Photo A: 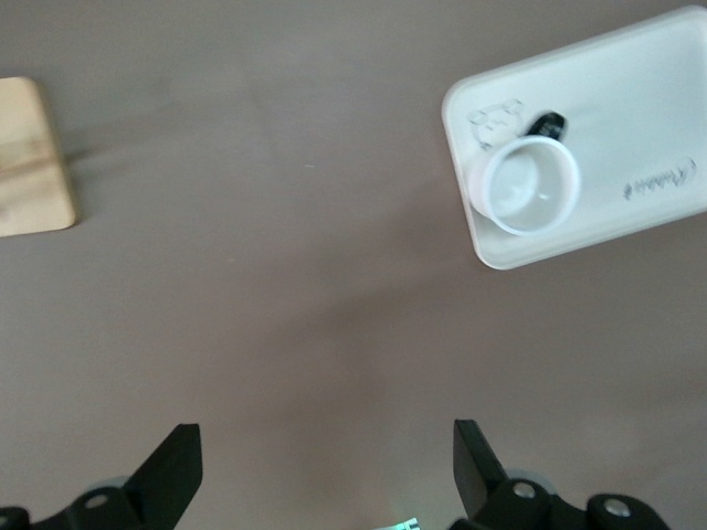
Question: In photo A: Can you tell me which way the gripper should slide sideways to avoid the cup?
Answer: left

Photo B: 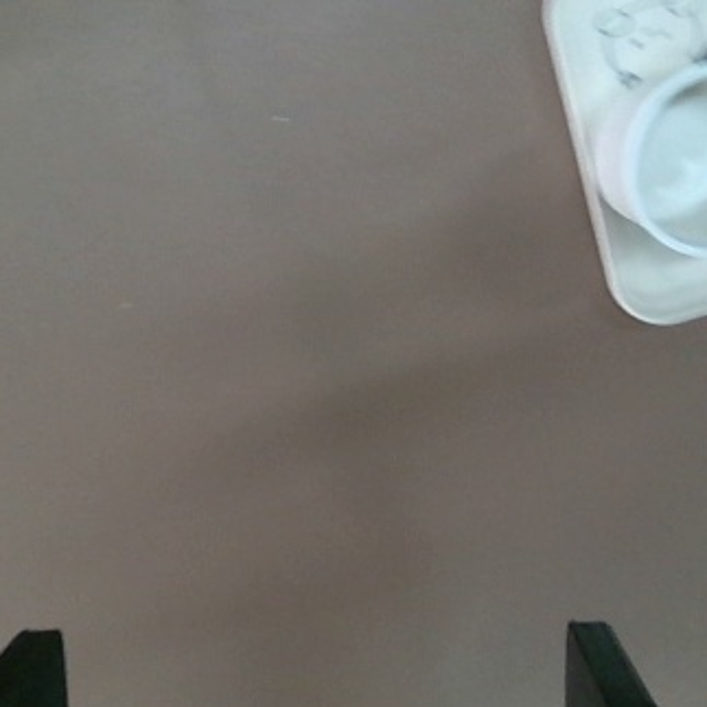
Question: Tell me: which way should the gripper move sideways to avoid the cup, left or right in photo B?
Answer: left

